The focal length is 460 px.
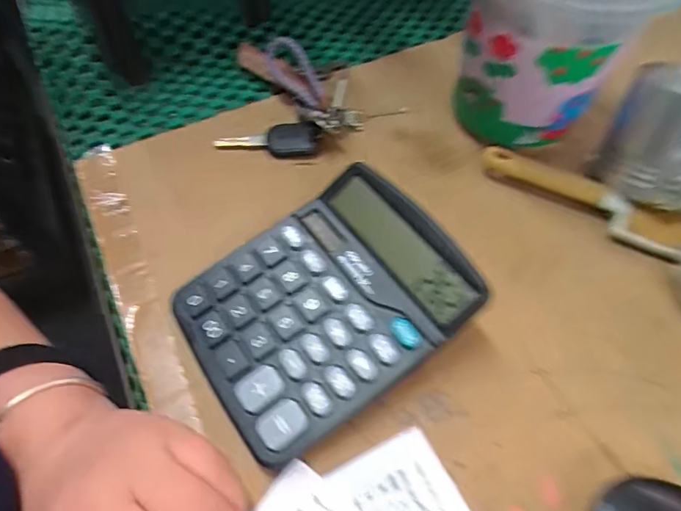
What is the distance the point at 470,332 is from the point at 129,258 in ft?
0.759

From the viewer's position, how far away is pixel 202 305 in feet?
0.852

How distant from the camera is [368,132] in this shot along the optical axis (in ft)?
1.173

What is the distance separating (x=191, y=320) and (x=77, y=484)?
97mm

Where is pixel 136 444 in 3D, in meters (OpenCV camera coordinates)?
(-0.086, 0.079, 0.192)

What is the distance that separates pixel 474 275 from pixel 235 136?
0.212 metres

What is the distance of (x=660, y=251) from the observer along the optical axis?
29.4 cm

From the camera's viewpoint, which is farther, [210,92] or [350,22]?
[350,22]

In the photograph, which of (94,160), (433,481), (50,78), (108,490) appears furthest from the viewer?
(50,78)

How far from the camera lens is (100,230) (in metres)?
0.315

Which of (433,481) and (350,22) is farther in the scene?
(350,22)

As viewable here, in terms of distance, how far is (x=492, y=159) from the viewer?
32.9 cm

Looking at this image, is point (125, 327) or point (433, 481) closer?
point (433, 481)

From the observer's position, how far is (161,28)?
413mm

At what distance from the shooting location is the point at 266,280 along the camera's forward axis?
265 millimetres

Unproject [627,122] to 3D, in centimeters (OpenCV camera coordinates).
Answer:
(18.8, -8.7, 31.3)

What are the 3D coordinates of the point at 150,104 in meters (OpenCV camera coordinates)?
(-0.160, -0.126, 0.383)

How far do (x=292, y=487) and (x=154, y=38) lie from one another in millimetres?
389

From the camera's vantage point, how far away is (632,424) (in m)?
0.245

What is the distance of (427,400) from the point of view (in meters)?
0.248

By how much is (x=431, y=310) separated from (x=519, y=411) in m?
0.069

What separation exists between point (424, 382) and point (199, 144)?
0.235m

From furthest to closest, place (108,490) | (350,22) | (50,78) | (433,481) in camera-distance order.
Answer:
(350,22)
(50,78)
(433,481)
(108,490)
